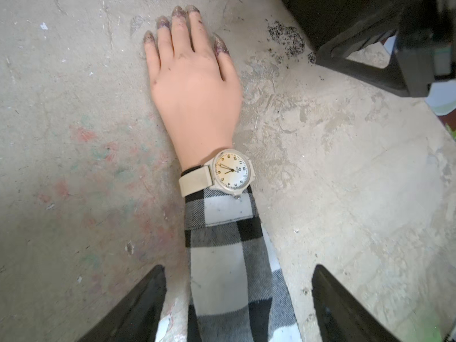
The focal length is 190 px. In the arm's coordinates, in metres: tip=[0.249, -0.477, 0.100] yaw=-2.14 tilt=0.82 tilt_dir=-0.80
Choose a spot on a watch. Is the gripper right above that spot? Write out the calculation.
Watch: pixel (227, 173)
Going straight down, the gripper lands at: (228, 266)
Gap right in the picture ≈ -0.003 m
Gap up in the picture ≈ 0.059 m
Picture right, in the arm's axes = (cos(yaw), sin(yaw)) = (cos(-2.14), sin(-2.14)) = (-0.539, -0.842)
Picture up, in the arm's axes = (-sin(yaw), cos(yaw)) = (0.842, -0.539)
Move = gap right × picture right + gap up × picture up = -0.003 × (-0.539, -0.842) + 0.059 × (0.842, -0.539) = (0.051, -0.029) m
Goal = tip + move = (0.249, -0.477) + (0.051, -0.029) = (0.300, -0.506) m
Length of the move = √(0.051² + (-0.029)²) = 0.059 m
Lined up (within 0.02 m)? 0.059 ≥ 0.02, so no
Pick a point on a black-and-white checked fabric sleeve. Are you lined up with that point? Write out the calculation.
Black-and-white checked fabric sleeve: pixel (240, 308)
Going straight down, the gripper lands at: (228, 266)
Gap right in the picture ≈ 0.009 m
Gap up in the picture ≈ -0.025 m
Picture right, in the arm's axes = (cos(yaw), sin(yaw)) = (cos(-2.14), sin(-2.14)) = (-0.539, -0.842)
Picture up, in the arm's axes = (-sin(yaw), cos(yaw)) = (0.842, -0.539)
Move = gap right × picture right + gap up × picture up = 0.009 × (-0.539, -0.842) + (-0.025) × (0.842, -0.539) = (-0.026, 0.006) m
Goal = tip + move = (0.249, -0.477) + (-0.026, 0.006) = (0.223, -0.471) m
Length of the move = √((-0.026)² + 0.006²) = 0.027 m
Lined up (within 0.02 m)? 0.027 ≥ 0.02, so no
